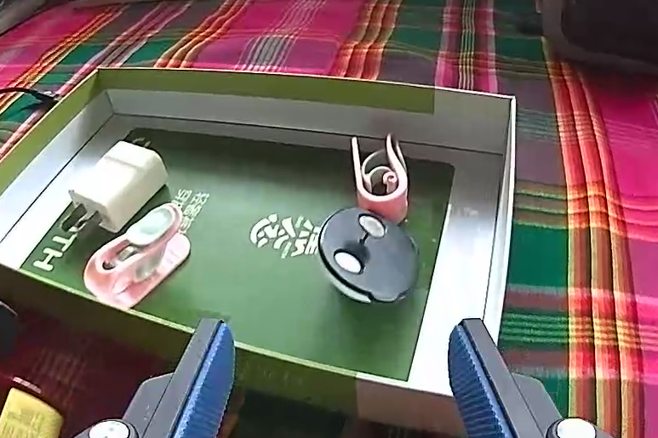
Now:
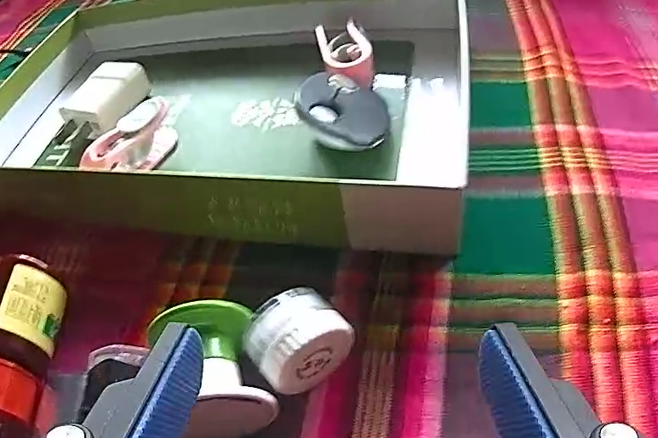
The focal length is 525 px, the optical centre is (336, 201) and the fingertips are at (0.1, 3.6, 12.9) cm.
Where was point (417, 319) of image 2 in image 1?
out of view
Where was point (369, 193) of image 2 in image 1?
[382, 386]
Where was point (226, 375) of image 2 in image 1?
out of view
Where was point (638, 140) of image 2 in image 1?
out of view
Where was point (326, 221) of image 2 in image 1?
[335, 391]
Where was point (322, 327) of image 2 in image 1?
out of view
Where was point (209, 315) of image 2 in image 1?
out of view
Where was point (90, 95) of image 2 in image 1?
[103, 182]
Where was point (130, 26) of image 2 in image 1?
[155, 95]
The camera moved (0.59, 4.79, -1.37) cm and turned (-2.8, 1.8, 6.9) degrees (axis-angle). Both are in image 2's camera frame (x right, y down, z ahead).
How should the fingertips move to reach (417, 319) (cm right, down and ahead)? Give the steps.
Same point in image 1: out of view, so can't triangulate
Depth by eye ≈ 16.3 cm
Right of the camera ≈ 2.6 cm
Down from the camera ≈ 3.8 cm
Offset = (right, down, depth) - fingertips = (2.6, 3.8, 16.3) - (0.1, 3.6, 12.9) = (2.5, 0.2, 3.4) cm
Between the fingers? no
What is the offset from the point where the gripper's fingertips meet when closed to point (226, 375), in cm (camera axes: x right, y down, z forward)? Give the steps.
Same point in image 1: out of view, so can't triangulate
Depth by eye ≈ 13.5 cm
Right of the camera ≈ -3.0 cm
Down from the camera ≈ 4.7 cm
Offset = (right, down, depth) - fingertips = (-3.0, 4.7, 13.5) - (0.1, 3.6, 12.9) = (-3.1, 1.1, 0.6) cm
Between the fingers? maybe
